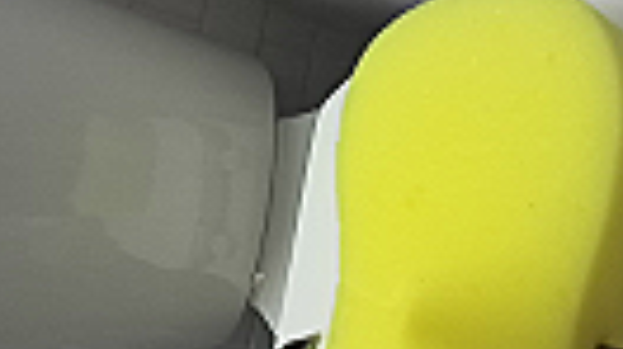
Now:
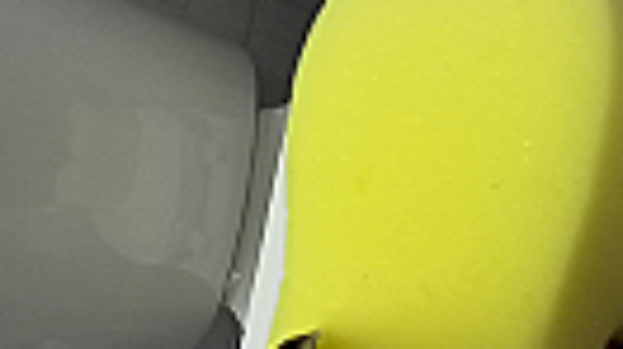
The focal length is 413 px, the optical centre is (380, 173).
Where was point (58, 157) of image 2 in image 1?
[92, 170]
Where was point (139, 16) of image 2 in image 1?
[161, 33]
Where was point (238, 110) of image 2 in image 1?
[256, 120]
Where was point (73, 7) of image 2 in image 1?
[101, 27]
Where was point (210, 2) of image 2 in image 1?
[223, 15]
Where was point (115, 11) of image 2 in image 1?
[139, 30]
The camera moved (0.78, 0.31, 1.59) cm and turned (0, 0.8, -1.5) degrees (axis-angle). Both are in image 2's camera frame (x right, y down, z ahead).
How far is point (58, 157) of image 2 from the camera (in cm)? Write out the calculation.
In image 1: (92, 170)
Lens distortion: small
Without the rotation = (92, 170) rotated by (0, -0.8, 1.5) degrees = (84, 162)
Shift in x = 84 - 58 = 26 px
Pixels from centre = 84 - 380 = -296 px
Depth = (focal length × move right - pixels from centre × move ahead) / shift = (413 × 0.78 - (-296) × 1.59) / 26 = (322.14 - (-470.64)) / 26 = 792.78 / 26 = 30.5 cm
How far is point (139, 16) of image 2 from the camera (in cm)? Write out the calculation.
In image 1: (161, 33)
Lens distortion: small
Without the rotation = (161, 33) rotated by (0, -0.8, 1.5) degrees = (157, 26)
Shift in x = 157 - 139 = 18 px
Pixels from centre = 157 - 380 = -223 px
Depth = (focal length × move right - pixels from centre × move ahead) / shift = (413 × 0.78 - (-223) × 1.59) / 18 = (322.14 - (-354.57)) / 18 = 676.71 / 18 = 37.6 cm
